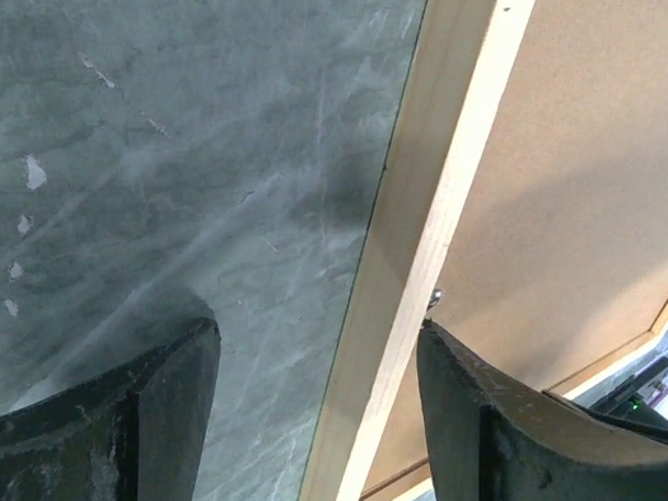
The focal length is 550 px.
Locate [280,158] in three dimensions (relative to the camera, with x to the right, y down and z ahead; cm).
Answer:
(-1.3, -2.3, 13.6)

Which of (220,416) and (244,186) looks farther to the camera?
(220,416)

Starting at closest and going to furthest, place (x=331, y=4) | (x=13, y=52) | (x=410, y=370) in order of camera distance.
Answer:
1. (x=13, y=52)
2. (x=331, y=4)
3. (x=410, y=370)

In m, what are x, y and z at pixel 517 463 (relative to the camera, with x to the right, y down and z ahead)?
(0.023, 0.026, 0.067)

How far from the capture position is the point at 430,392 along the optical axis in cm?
12.4

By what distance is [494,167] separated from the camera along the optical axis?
0.18 meters

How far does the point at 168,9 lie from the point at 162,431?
0.08 metres

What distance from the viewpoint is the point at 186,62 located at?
0.11m

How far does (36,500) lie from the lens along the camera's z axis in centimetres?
6.0

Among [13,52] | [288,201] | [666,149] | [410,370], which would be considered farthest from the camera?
[666,149]

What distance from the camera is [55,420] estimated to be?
0.259 ft

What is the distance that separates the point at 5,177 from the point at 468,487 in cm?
9.8

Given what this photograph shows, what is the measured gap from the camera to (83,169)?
0.11 m

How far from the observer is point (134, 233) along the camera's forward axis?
0.401ft

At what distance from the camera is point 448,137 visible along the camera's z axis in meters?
0.14

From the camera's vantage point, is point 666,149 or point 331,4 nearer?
point 331,4

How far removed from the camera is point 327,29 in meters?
0.12

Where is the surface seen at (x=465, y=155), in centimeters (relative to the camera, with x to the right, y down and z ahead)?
(3.5, -2.5, 14.5)

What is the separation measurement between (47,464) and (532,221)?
0.19 metres

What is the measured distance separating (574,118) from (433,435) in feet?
0.43

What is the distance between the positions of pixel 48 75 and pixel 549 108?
0.489 ft

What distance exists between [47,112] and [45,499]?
0.221 ft

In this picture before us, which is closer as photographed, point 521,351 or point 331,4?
point 331,4
